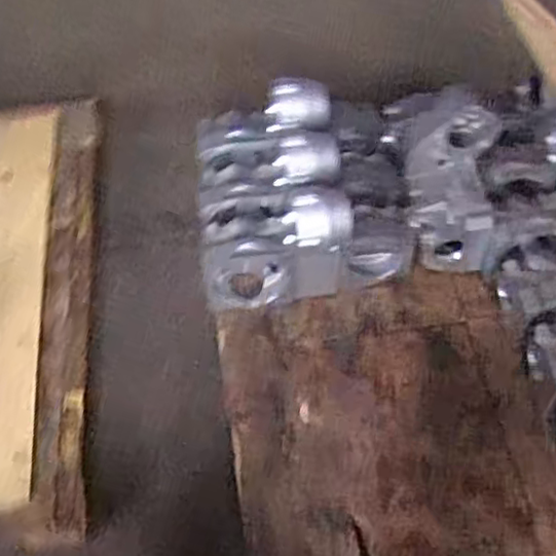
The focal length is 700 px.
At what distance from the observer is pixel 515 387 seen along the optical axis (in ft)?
4.226

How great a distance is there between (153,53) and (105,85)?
0.165 metres

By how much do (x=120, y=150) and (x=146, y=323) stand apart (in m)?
0.405

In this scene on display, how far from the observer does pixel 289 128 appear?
1.384 m

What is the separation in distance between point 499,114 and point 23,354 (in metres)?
1.011

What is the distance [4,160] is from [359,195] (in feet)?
2.915

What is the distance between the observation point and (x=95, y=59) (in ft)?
4.974

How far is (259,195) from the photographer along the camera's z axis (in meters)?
1.378

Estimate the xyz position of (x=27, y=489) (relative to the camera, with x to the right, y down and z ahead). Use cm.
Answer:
(-45.9, 38.7, 132.1)

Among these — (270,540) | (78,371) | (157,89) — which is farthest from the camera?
(157,89)

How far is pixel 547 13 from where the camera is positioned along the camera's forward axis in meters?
1.229

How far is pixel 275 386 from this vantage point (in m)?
1.372

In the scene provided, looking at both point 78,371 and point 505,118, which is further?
point 78,371

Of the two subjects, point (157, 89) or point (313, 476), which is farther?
point (157, 89)

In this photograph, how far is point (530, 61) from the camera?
136.6cm

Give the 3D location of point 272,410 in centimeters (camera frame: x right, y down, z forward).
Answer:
(-0.9, 25.2, 134.9)

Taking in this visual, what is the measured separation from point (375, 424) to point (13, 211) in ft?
3.196

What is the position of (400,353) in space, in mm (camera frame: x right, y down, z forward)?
(242, 148, 1383)

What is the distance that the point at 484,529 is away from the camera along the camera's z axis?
3.906 feet

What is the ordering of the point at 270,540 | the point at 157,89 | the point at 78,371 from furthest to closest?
the point at 157,89, the point at 78,371, the point at 270,540

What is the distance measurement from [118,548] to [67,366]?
1.170 ft

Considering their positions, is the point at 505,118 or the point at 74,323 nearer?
the point at 505,118

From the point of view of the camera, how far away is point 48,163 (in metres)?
1.635
